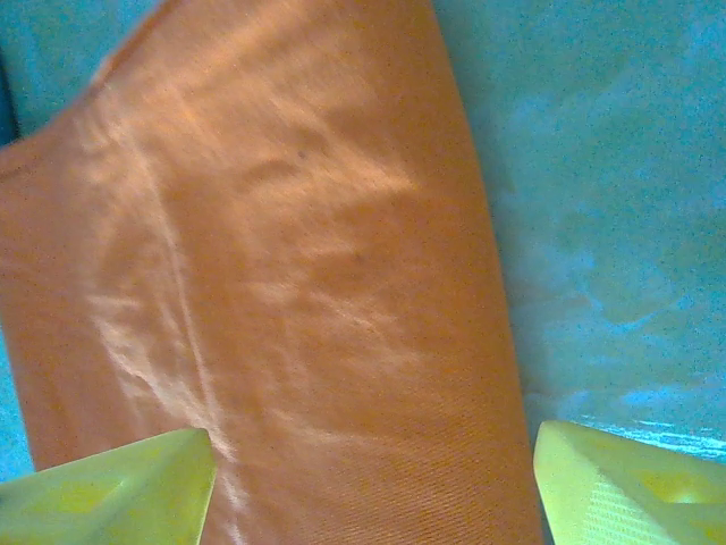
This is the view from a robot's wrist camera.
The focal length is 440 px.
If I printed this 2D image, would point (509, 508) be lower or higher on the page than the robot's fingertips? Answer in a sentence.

In the 2D image, point (509, 508) appears lower than the robot's fingertips.

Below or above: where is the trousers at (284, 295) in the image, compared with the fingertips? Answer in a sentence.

In the image, the trousers at (284, 295) is above the fingertips.

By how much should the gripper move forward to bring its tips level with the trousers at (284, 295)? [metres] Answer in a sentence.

Looking down the gripper's axis, the fingertips are behind the trousers at (284, 295) by 0.089 m.

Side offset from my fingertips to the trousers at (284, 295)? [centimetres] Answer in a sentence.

Compared with the fingertips, the trousers at (284, 295) sits off to the side by 3.5 cm to the left.

